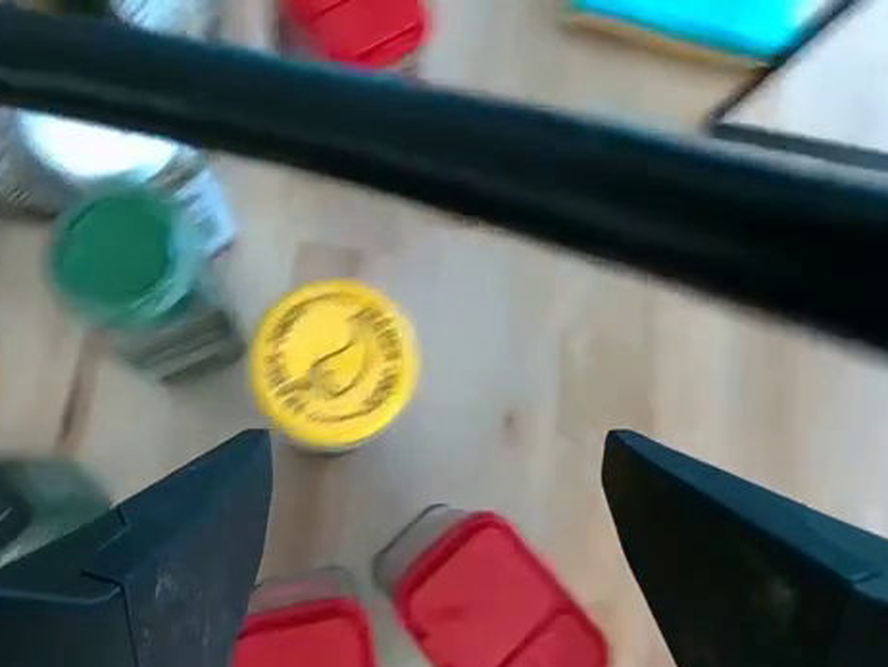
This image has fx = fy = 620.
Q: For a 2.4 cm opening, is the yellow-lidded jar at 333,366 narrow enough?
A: No
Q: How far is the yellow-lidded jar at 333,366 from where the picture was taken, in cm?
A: 17.7 cm from the camera.
